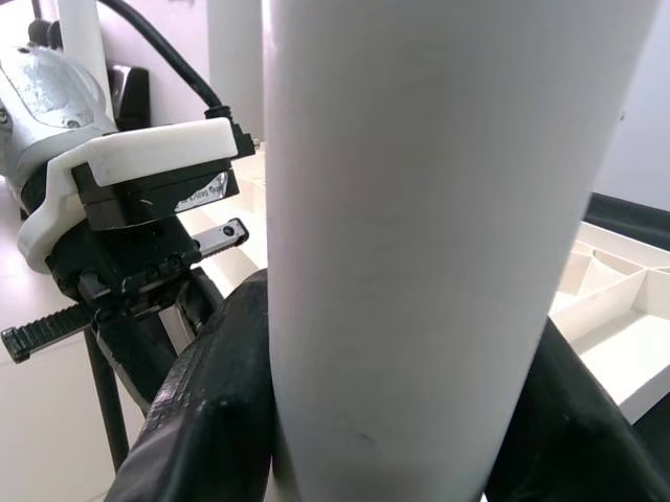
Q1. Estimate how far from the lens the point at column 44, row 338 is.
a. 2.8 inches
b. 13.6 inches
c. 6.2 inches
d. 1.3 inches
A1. c

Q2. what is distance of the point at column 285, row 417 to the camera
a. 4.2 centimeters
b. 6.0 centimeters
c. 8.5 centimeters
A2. b

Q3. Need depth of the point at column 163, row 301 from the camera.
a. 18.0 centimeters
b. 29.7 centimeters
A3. a

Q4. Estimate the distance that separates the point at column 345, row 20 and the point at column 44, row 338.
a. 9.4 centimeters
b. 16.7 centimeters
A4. b

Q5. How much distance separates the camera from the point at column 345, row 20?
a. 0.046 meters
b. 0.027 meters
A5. a

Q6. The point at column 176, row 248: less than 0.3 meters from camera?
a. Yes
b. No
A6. a

